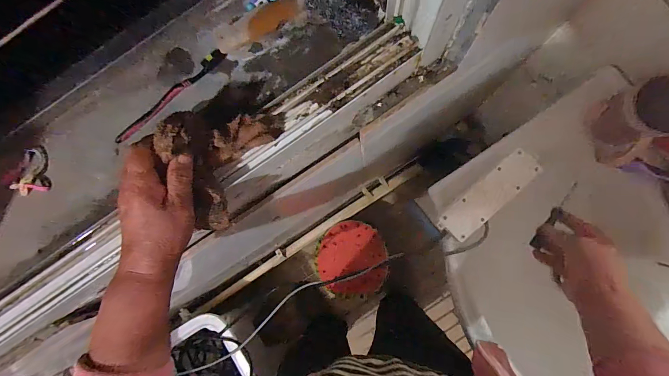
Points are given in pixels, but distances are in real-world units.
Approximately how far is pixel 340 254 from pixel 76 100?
2.716ft

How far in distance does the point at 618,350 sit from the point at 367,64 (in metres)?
0.431

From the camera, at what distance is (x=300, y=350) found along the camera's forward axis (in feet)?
3.591

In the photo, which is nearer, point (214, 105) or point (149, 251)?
point (149, 251)

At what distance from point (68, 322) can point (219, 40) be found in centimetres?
43.0

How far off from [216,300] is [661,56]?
112.0 centimetres

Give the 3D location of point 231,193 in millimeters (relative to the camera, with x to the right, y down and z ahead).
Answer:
(-121, 7, 385)

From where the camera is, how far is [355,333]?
114.5 centimetres

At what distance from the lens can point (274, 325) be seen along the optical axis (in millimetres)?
1068

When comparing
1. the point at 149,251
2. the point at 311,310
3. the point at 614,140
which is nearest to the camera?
the point at 149,251

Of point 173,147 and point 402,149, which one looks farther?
point 402,149

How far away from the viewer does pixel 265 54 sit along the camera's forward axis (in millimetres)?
422

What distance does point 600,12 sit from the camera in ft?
1.713

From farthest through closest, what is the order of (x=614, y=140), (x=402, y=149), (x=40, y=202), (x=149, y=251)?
(x=402, y=149) → (x=614, y=140) → (x=40, y=202) → (x=149, y=251)

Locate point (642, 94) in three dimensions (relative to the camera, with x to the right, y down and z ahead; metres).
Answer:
(0.413, -0.126, 0.452)

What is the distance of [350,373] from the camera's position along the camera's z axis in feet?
1.249

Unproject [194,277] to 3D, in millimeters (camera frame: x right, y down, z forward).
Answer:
(-378, 241, 888)

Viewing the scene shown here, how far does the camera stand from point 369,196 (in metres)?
1.013

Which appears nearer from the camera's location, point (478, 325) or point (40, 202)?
point (40, 202)

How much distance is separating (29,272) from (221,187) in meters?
0.271

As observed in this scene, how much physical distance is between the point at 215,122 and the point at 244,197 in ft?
0.337

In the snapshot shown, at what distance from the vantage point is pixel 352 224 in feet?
3.508

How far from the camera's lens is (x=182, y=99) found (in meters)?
0.412
